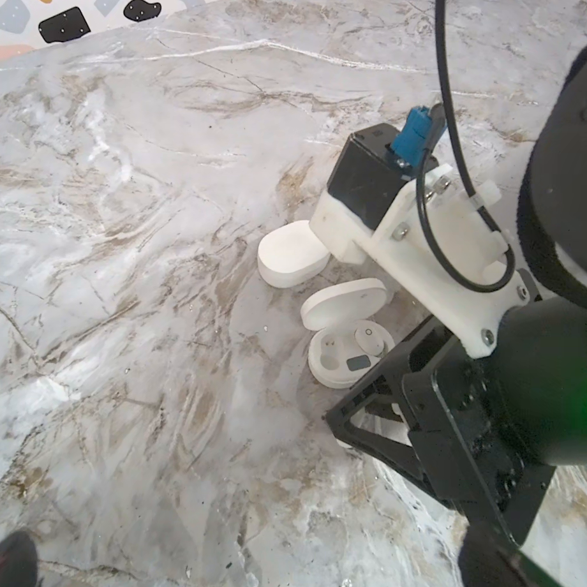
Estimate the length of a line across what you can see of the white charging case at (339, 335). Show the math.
Real span ~ 5.3 cm
Endpoints: (311, 339), (385, 329)
Span in the image = sqrt((385 - 311)**2 + (339 - 329)**2) = 75 px
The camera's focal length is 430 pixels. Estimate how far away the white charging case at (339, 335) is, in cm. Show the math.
Depth = focal length * real span / span in the image = 430 * 5.3 / 75 = 30.4 cm
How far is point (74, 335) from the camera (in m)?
0.32
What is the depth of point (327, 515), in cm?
25.6
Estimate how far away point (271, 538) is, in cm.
25.1
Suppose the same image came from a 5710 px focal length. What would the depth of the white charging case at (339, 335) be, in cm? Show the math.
Depth = focal length * real span / span in the image = 5710 * 5.3 / 75 = 403.5 cm
